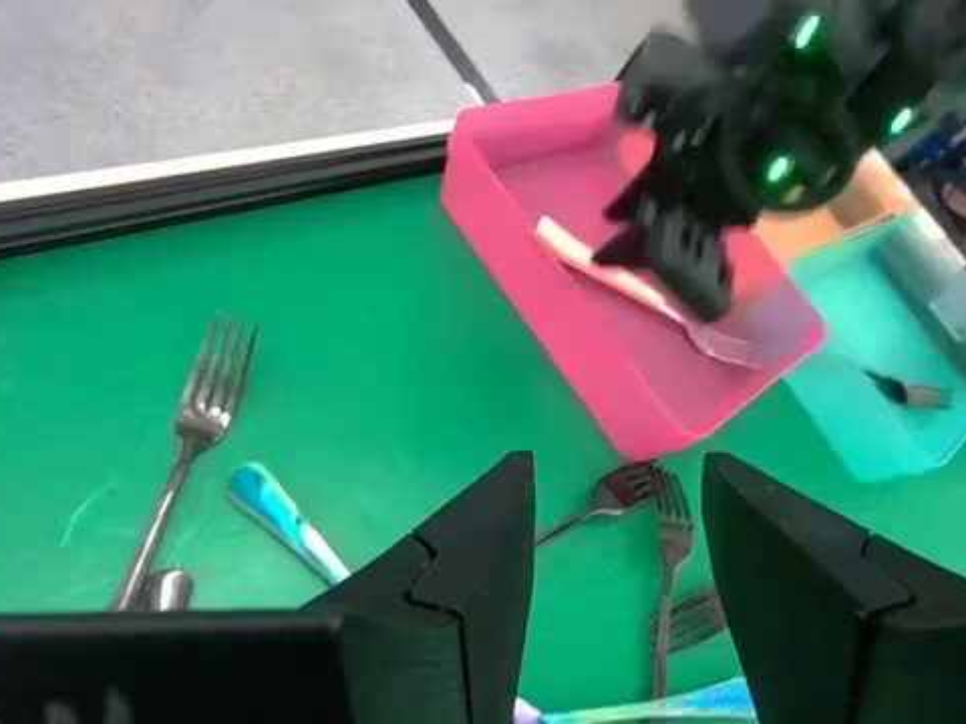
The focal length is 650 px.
Operator: Turn this photo upside down. Is the gripper then to the right or left of the thin dark fork located at x=220, y=371?
Robot: left
Operator: Would the left arm have the shorter reach to the thin dark fork located at x=220, y=371, if arms stood at the photo's left and right edges?
Robot: yes
